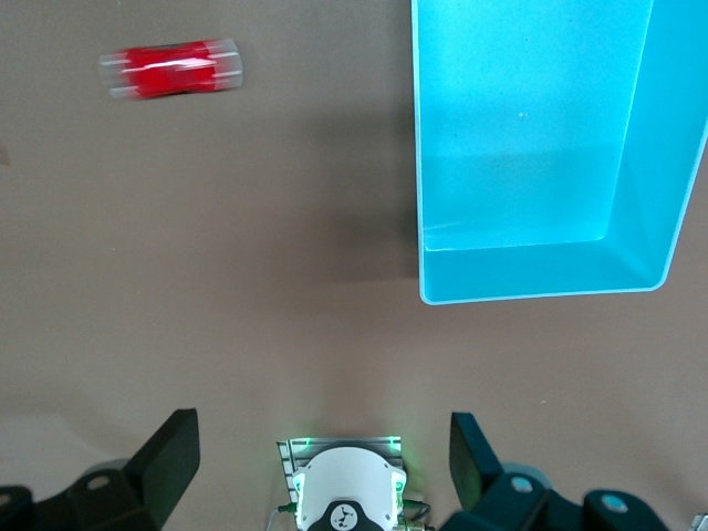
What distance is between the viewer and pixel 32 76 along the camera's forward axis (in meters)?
0.44

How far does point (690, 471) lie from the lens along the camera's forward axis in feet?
2.26

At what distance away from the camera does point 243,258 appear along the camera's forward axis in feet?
1.74

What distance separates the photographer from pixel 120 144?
1.533 ft

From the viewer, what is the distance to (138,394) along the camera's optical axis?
64.1 centimetres

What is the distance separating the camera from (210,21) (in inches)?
16.14

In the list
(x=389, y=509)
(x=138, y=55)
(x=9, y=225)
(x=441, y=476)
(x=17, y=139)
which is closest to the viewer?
(x=138, y=55)

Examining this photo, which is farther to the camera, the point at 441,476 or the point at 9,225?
the point at 441,476

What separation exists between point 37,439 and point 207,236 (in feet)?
1.65

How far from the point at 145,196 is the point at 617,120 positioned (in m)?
0.53

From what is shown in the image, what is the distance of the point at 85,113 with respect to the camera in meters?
0.45

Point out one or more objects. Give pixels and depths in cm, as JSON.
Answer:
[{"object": "box", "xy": [542, 271], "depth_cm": 46.9}, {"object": "toy", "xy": [168, 70], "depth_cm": 42.8}]

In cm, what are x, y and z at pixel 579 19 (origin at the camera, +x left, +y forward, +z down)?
(-21.0, 40.0, -23.4)

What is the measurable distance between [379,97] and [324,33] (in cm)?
8.0

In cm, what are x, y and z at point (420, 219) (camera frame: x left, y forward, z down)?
(-6.1, 40.9, -4.5)

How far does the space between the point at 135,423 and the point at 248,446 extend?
181 mm

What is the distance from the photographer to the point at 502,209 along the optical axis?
492mm

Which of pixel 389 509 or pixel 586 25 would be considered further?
pixel 389 509
